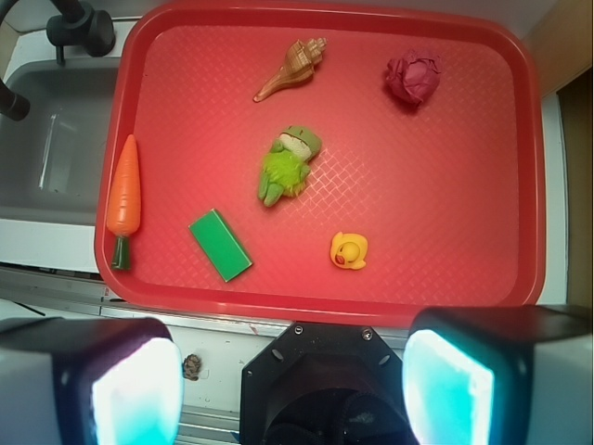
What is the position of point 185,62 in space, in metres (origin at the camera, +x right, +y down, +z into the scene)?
(-0.100, -0.169, 0.306)

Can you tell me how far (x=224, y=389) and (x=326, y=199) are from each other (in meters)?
0.203

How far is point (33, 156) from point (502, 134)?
0.496 m

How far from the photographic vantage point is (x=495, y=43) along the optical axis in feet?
0.928

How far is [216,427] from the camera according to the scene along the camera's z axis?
0.917ft

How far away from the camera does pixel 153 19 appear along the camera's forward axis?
303 millimetres

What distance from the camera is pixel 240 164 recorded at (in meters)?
0.292

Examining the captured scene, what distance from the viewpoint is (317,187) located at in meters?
0.287

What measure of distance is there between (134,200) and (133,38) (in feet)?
0.566

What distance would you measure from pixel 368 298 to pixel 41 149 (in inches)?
15.06

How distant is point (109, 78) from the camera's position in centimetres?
32.5

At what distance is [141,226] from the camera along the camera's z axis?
292mm

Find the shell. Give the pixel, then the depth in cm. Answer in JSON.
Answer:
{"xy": [294, 68], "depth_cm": 28.2}

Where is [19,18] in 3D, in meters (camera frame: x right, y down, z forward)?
(-0.321, -0.255, 0.320)

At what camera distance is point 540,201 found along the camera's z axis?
26.3 cm
